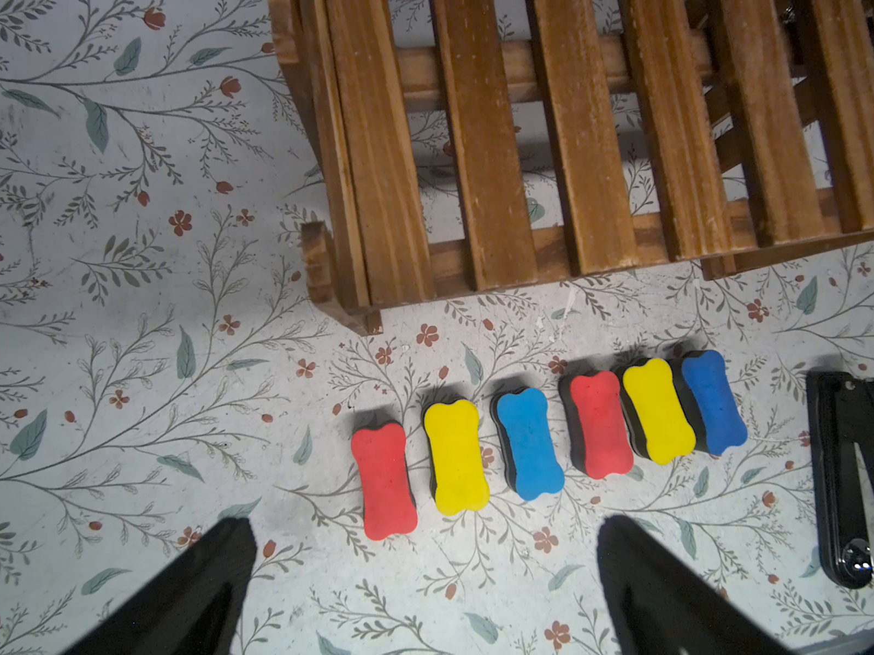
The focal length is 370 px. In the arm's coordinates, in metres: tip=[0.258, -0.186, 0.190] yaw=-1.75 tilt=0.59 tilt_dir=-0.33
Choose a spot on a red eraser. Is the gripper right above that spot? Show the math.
Red eraser: pixel (378, 446)
Spot straight below the gripper: (396, 435)
Error right in the picture ≈ -0.013 m
Error up in the picture ≈ -0.006 m
Picture right, in the arm's axes = (cos(yaw), sin(yaw)) = (cos(-1.75), sin(-1.75)) = (-0.178, -0.984)
Picture up, in the arm's axes = (-sin(yaw), cos(yaw)) = (0.984, -0.178)
Move = error right * picture right + error up * picture up = -0.013 * (-0.178, -0.984) + (-0.006) * (0.984, -0.178) = (-0.004, 0.014) m
Target = tip + move = (0.258, -0.186) + (-0.004, 0.014) = (0.254, -0.172) m
Length of the move = sqrt((-0.004)^2 + 0.014^2) = 0.015 m
Lined up (within 0.02 m)? 0.015 < 0.02, so yes
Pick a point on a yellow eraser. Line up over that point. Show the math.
Yellow eraser: pixel (450, 421)
Spot straight below the gripper: (396, 435)
Error right in the picture ≈ 0.037 m
Error up in the picture ≈ 0.008 m
Picture right, in the arm's axes = (cos(yaw), sin(yaw)) = (cos(-1.75), sin(-1.75)) = (-0.178, -0.984)
Picture up, in the arm's axes = (-sin(yaw), cos(yaw)) = (0.984, -0.178)
Move = error right * picture right + error up * picture up = 0.037 * (-0.178, -0.984) + 0.008 * (0.984, -0.178) = (0.001, -0.038) m
Target = tip + move = (0.258, -0.186) + (0.001, -0.038) = (0.259, -0.224) m
Length of the move = sqrt(0.001^2 + (-0.038)^2) = 0.038 m
Lined up before the move (within 0.02 m)? 0.038 >= 0.02, so no
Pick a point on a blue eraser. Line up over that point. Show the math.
Blue eraser: pixel (520, 410)
Spot straight below the gripper: (396, 435)
Error right in the picture ≈ 0.087 m
Error up in the picture ≈ 0.015 m
Picture right, in the arm's axes = (cos(yaw), sin(yaw)) = (cos(-1.75), sin(-1.75)) = (-0.178, -0.984)
Picture up, in the arm's axes = (-sin(yaw), cos(yaw)) = (0.984, -0.178)
Move = error right * picture right + error up * picture up = 0.087 * (-0.178, -0.984) + 0.015 * (0.984, -0.178) = (-0.001, -0.088) m
Target = tip + move = (0.258, -0.186) + (-0.001, -0.088) = (0.257, -0.274) m
Length of the move = sqrt((-0.001)^2 + (-0.088)^2) = 0.088 m
Lined up before the move (within 0.02 m)? 0.088 >= 0.02, so no
